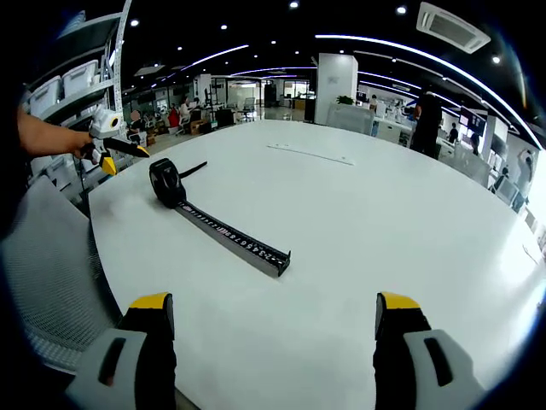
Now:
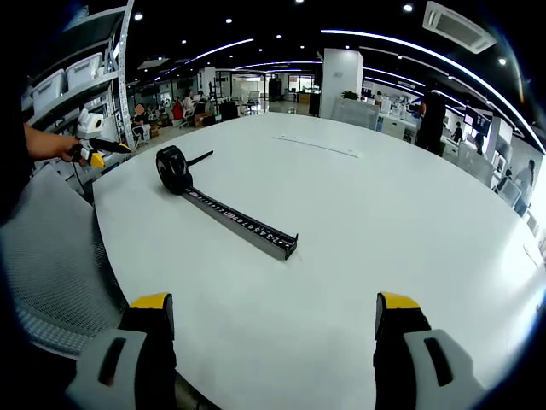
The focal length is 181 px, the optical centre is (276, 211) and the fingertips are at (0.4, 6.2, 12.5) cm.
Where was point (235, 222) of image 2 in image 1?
[228, 238]
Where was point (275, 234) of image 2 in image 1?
[267, 250]
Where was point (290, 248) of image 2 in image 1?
[283, 265]
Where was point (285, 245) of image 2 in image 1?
[278, 262]
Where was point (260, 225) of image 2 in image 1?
[253, 242]
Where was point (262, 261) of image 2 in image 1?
[255, 278]
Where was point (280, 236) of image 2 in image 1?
[272, 252]
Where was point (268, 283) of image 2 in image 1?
[263, 297]
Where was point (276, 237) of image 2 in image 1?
[269, 253]
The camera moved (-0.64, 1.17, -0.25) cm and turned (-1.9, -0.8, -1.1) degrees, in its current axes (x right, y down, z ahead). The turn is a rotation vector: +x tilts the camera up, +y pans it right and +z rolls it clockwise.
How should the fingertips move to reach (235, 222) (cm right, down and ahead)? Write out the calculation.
Same point in image 1: (228, 238)
Lens distortion: small
Corrected for the turn = (228, 238) rotated by (1.9, 0.8, 1.1) degrees = (230, 231)
Shift in y = 231 - 222 = 9 px, too small to triangulate
Depth by eye ≈ 23.5 cm
Right of the camera = (x - centre x) × depth / focal length = (235 - 276) × 23.5 / 181 = -5.3 cm
Down from the camera = (y - centre y) × depth / focal length = (222 - 211) × 23.5 / 181 = 1.4 cm
Offset = (right, down, depth) - fingertips = (-5.3, 1.4, 23.5) - (0.4, 6.2, 12.5) = (-5.7, -4.8, 11.0) cm
Would the fingertips close on that exact spot? no
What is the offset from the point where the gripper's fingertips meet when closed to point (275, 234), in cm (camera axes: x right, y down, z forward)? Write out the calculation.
Same point in image 1: (267, 250)
Lens distortion: small
Corrected for the turn = (267, 250) rotated by (1.9, 0.8, 1.1) degrees = (269, 244)
Shift in y = 244 - 234 = 10 px
Pixels from centre = 244 - 211 = 33 px
Depth = (focal length × move down - pixels from centre × move ahead) / shift = (181 × 1.17 - 33 × (-0.25)) / 10 = (211.77 - (-8.25)) / 10 = 220.02 / 10 = 22.0 cm
Right of the camera = (x - centre x) × depth / focal length = (275 - 276) × 22.0 / 181 = -0.1 cm
Down from the camera = (y - centre y) × depth / focal length = (234 - 211) × 22.0 / 181 = 2.8 cm
Offset = (right, down, depth) - fingertips = (-0.1, 2.8, 22.0) - (0.4, 6.2, 12.5) = (-0.5, -3.4, 9.5) cm
Would the fingertips close on that exact spot? no
